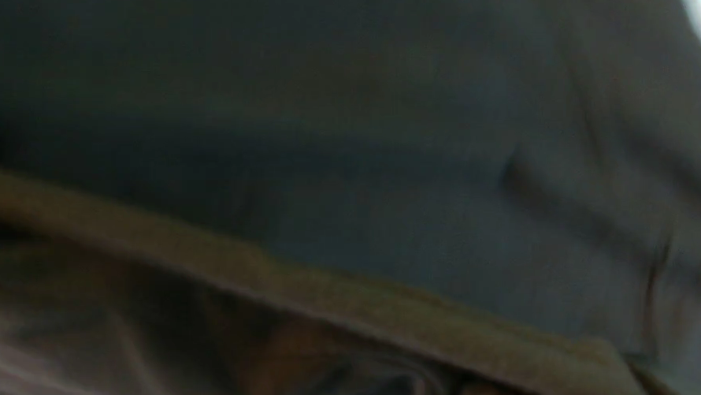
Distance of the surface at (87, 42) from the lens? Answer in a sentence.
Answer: The estimated depth of the surface at (87, 42) from the camera is 19.1 centimetres.
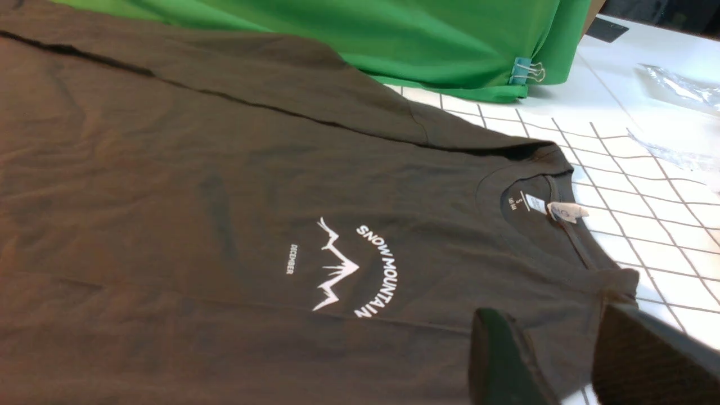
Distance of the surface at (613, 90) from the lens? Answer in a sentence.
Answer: The estimated depth of the surface at (613, 90) from the camera is 79.6 centimetres.
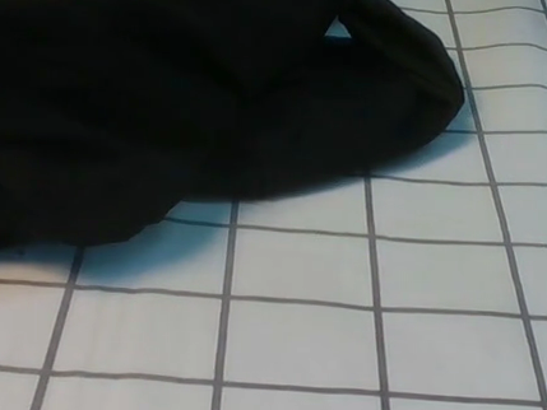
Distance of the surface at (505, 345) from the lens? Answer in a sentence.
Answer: The estimated depth of the surface at (505, 345) from the camera is 34.6 centimetres.
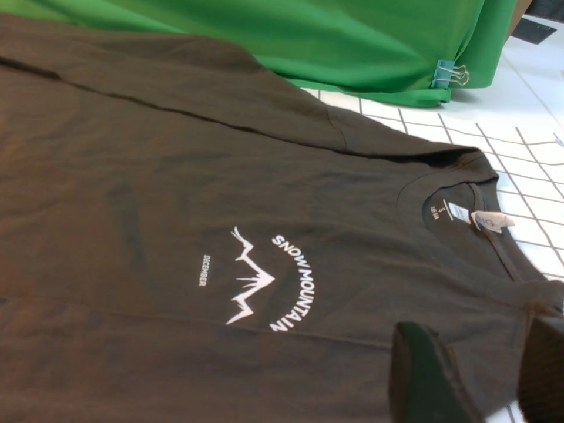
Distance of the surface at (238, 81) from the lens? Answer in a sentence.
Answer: The estimated depth of the surface at (238, 81) from the camera is 60.8 centimetres.
